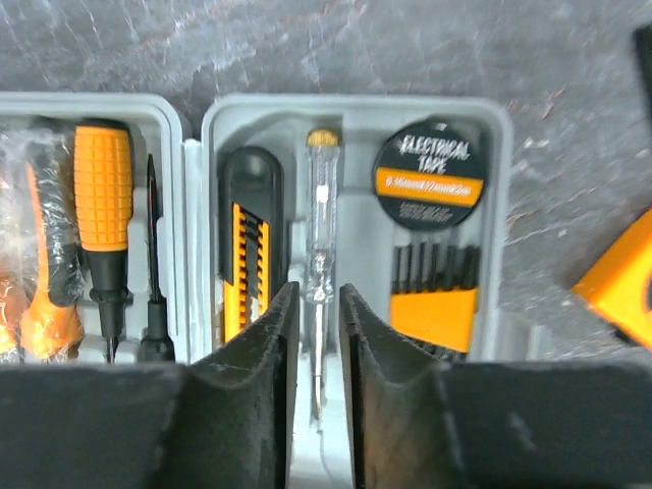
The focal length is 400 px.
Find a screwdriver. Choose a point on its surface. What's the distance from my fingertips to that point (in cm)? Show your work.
Where the fingertips would meet: at (318, 293), depth ≈ 14.9 cm
Screwdriver: at (103, 142), depth ≈ 16.5 cm
Ahead = object depth - fingertip depth = 16.5 - 14.9 = 1.6 cm
Right of the fingertips ≈ -9.0 cm
Down from the fingertips ≈ -6.1 cm
Total distance = √(ahead² + right² + down²) = √(1.6² + (-9.0)² + (-6.1)²) = 11.0 cm
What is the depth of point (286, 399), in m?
0.08
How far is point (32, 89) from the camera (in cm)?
18.7
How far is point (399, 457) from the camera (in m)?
0.05
